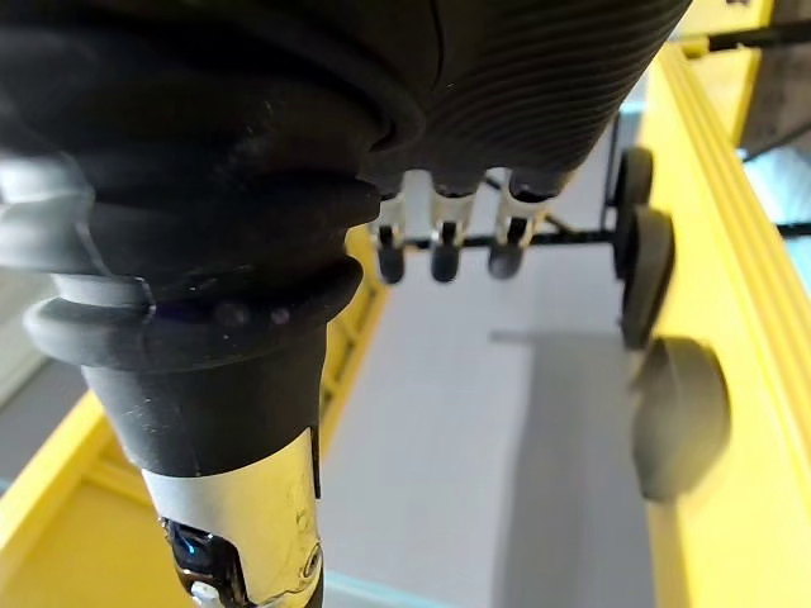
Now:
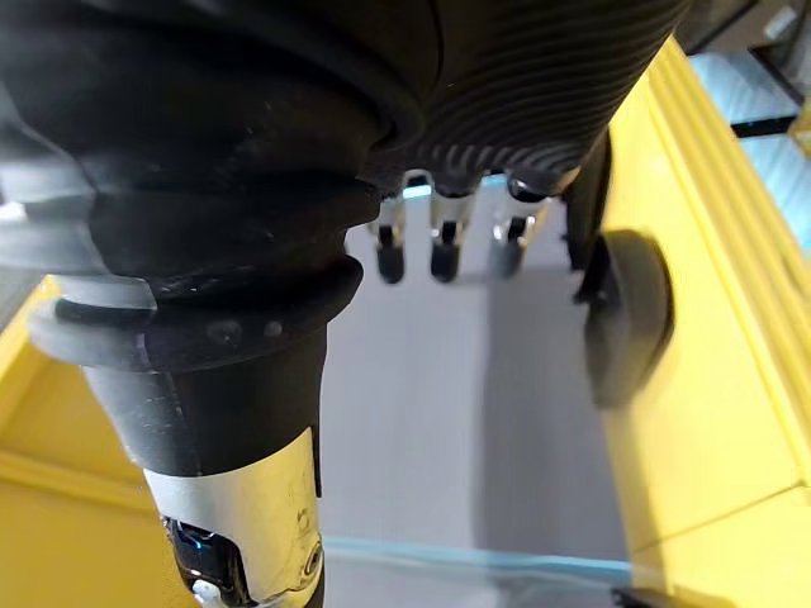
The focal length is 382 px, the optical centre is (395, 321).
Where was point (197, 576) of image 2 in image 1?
on the gripper
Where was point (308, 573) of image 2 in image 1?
on the gripper
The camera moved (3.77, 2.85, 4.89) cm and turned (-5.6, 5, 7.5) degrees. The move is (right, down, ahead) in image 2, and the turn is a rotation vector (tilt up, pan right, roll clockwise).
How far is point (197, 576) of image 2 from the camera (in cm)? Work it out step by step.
Match in image 1: it moves with the camera, so can't triangulate
Depth by eye ≈ 9.5 cm
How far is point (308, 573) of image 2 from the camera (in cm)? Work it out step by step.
Match in image 1: it moves with the camera, so can't triangulate
Depth by eye ≈ 11.7 cm
